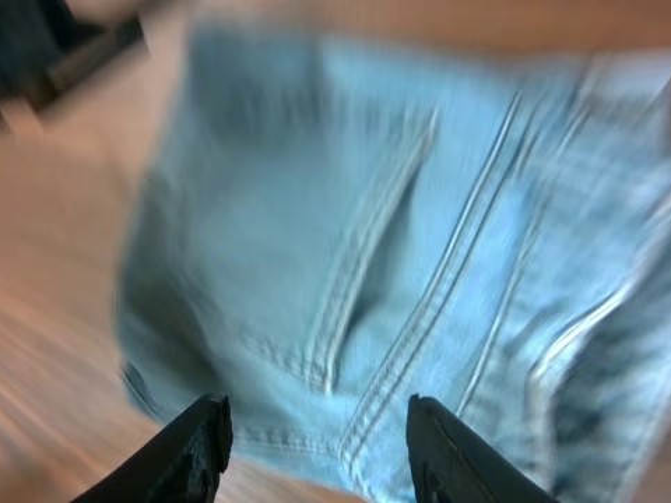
Prompt: What's the straight distance from point (670,419) over to point (330,122)?
[A] 54.4 cm
[B] 14.8 cm
[C] 35.2 cm
[D] 22.9 cm
Response: D

Prompt: Distance from camera to point (357,158): does it exceed 10 cm?
[A] Yes
[B] No
Response: A

Prompt: What is the depth value of point (670,419)?
[A] 32.2 cm
[B] 21.1 cm
Response: B

Prompt: Looking at this photo, what's the depth of point (496,428)?
[A] 47.4 cm
[B] 23.6 cm
Response: B

Prompt: What's the distance from my viewpoint to point (527,472)?
[A] 23.0 cm
[B] 15.8 cm
Response: A

Prompt: Which would the camera see as farther away: point (510,227) or point (330,122)?
[A] point (510,227)
[B] point (330,122)
Response: B

Prompt: Could you work out the distance between point (496,428) and point (527,472)?
[A] 0.4 cm
[B] 0.7 cm
[C] 1.3 cm
[D] 2.5 cm
Response: D

